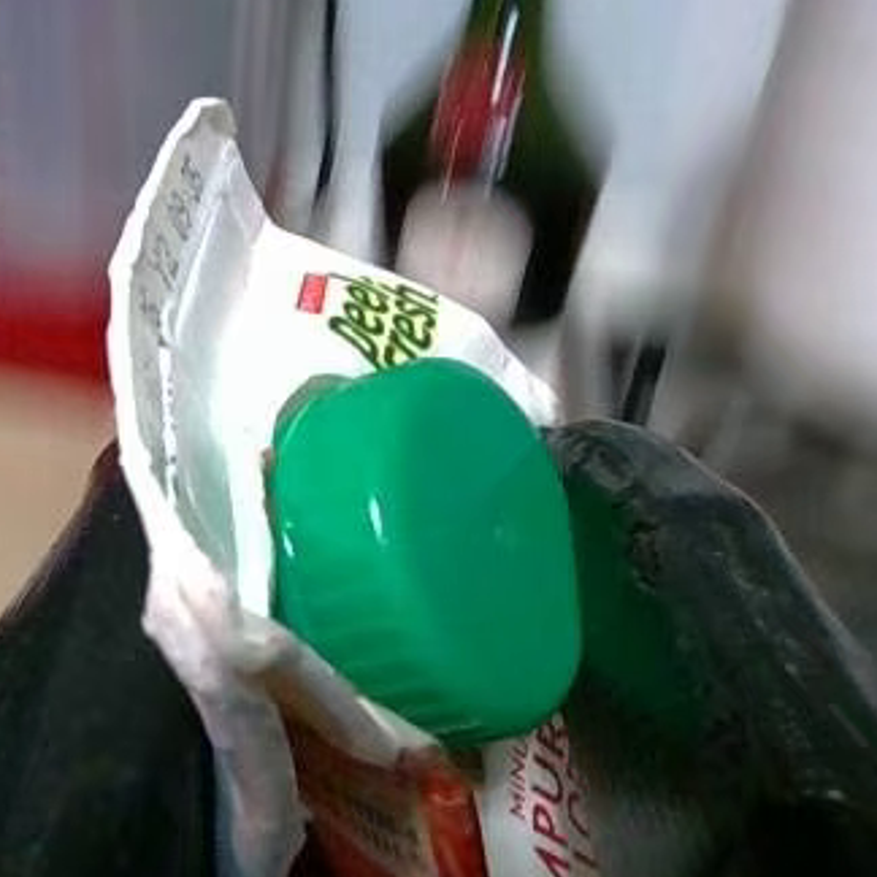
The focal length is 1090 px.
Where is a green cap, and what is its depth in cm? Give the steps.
Location: (412, 485)
Opposite edges: (402, 366), (441, 741)
Apparent size = √((441 − 402)² + (741 − 366)²) = 377 px
True size ≈ 2.5 cm
Depth = focal length × true size ÷ apparent size = 1090 × 2.5 ÷ 377 = 7.2 cm
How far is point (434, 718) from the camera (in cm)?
7.0
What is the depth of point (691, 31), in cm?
49.3
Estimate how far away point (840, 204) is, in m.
0.32
